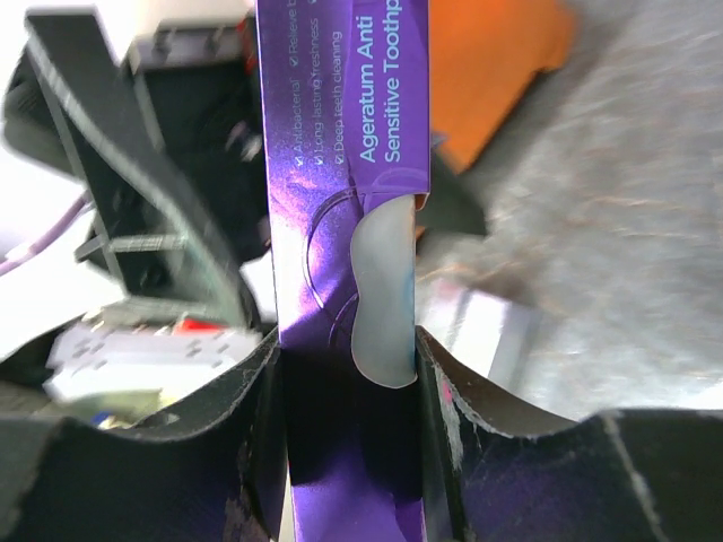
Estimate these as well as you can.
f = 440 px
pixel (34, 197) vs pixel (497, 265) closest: Pixel (497, 265).
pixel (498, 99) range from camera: 40.2 cm.
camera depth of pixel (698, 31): 30.4 cm.
